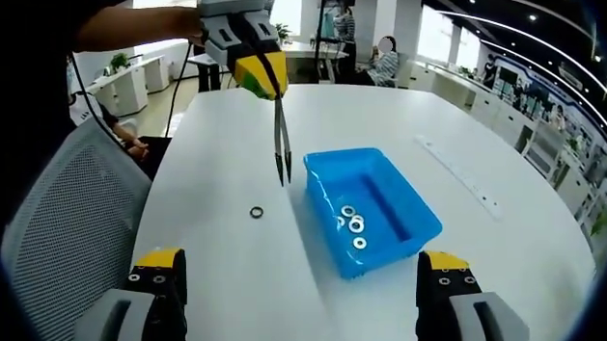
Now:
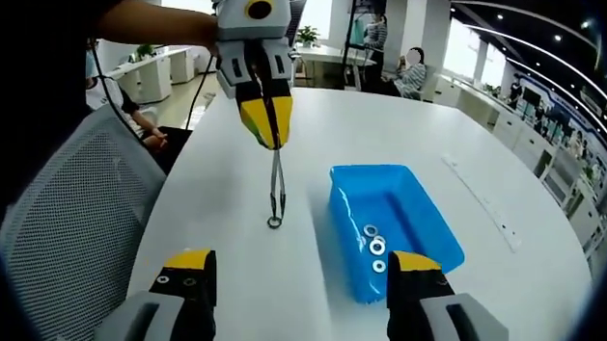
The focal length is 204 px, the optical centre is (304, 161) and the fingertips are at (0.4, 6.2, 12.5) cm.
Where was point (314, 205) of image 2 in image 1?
[292, 193]
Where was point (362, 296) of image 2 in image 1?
[346, 272]
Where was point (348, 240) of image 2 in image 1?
[327, 221]
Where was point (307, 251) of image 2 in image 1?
[289, 236]
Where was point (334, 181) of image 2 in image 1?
[309, 168]
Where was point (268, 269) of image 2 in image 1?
[254, 256]
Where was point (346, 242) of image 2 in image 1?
[326, 223]
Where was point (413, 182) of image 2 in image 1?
[386, 163]
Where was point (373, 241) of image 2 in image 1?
[352, 220]
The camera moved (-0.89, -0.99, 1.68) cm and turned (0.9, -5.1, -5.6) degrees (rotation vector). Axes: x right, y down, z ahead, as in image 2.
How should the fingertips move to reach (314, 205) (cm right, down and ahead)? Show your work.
Same point in image 1: (292, 193)
Lens distortion: small
Without the rotation = (292, 193) rotated by (-0.9, 5.1, 5.6) degrees = (307, 196)
Disparity in y = 196 − 205 = -9 px, too small to triangulate
Estimated depth ≈ 27.3 cm
Right of the camera = (x − centre x) × depth ÷ focal length = (314 − 304) × 27.3 ÷ 204 = 1.3 cm
Down from the camera = (y − centre y) × depth ÷ focal length = (205 − 161) × 27.3 ÷ 204 = 5.9 cm
From the fingertips = (right, down, depth) − fingertips = (1.3, 5.9, 27.3) − (0.4, 6.2, 12.5) = (0.9, -0.3, 14.8) cm
Between the fingers? no
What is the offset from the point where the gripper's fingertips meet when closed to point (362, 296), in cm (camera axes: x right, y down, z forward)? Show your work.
Same point in image 1: (346, 272)
Lens distortion: too large to triangulate
Estimated depth ≈ 15.7 cm
Right of the camera ≈ 5.5 cm
Down from the camera ≈ 12.7 cm
From the fingertips = (right, down, depth) − fingertips = (5.5, 12.7, 15.7) − (0.4, 6.2, 12.5) = (5.1, 6.5, 3.2) cm
Between the fingers? no
